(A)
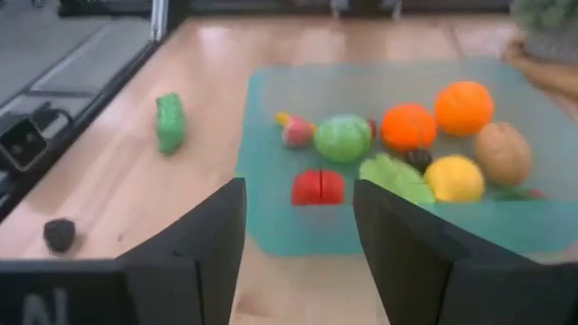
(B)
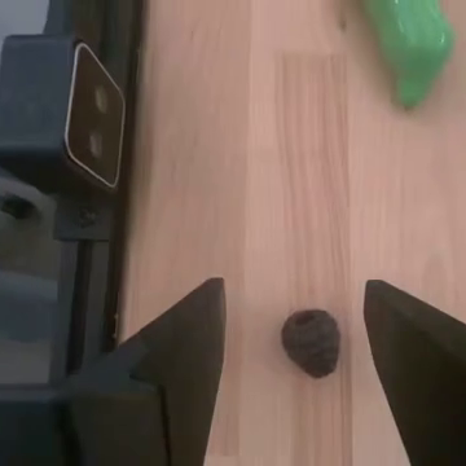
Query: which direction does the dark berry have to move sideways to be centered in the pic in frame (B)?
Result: Left.
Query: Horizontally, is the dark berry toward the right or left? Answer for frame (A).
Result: Left.
